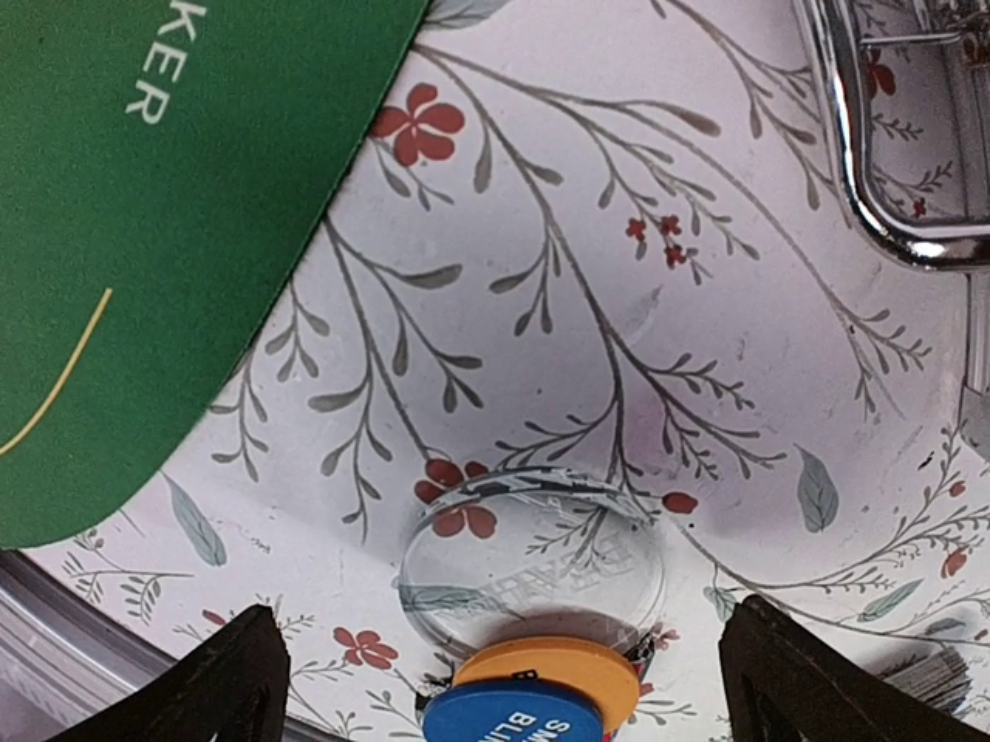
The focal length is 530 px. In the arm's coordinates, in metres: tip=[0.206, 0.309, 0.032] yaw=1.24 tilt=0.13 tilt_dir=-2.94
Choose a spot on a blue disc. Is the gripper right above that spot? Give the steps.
Blue disc: pixel (492, 710)
Where the gripper would land: (509, 572)
Gap right in the picture ≈ -0.003 m
Gap up in the picture ≈ -0.036 m
Picture right, in the arm's axes = (cos(yaw), sin(yaw)) = (cos(1.24), sin(1.24)) = (0.325, 0.946)
Picture up, in the arm's axes = (-sin(yaw), cos(yaw)) = (-0.946, 0.325)
Move = gap right · picture right + gap up · picture up = -0.003 · (0.325, 0.946) + (-0.036) · (-0.946, 0.325) = (0.033, -0.015) m
Target = tip + move = (0.206, 0.309) + (0.033, -0.015) = (0.239, 0.294) m
Length of the move = √(0.033² + (-0.015)²) = 0.036 m
Lined up (within 0.02 m)? 0.036 ≥ 0.02, so no
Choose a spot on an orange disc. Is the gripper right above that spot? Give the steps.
Orange disc: pixel (582, 665)
Where the gripper would land: (509, 572)
Gap right in the picture ≈ 0.018 m
Gap up in the picture ≈ -0.022 m
Picture right, in the arm's axes = (cos(yaw), sin(yaw)) = (cos(1.24), sin(1.24)) = (0.325, 0.946)
Picture up, in the arm's axes = (-sin(yaw), cos(yaw)) = (-0.946, 0.325)
Move = gap right · picture right + gap up · picture up = 0.018 · (0.325, 0.946) + (-0.022) · (-0.946, 0.325) = (0.027, 0.010) m
Target = tip + move = (0.206, 0.309) + (0.027, 0.010) = (0.233, 0.319) m
Length of the move = √(0.027² + 0.010²) = 0.029 m
Lined up (within 0.02 m)? 0.029 ≥ 0.02, so no
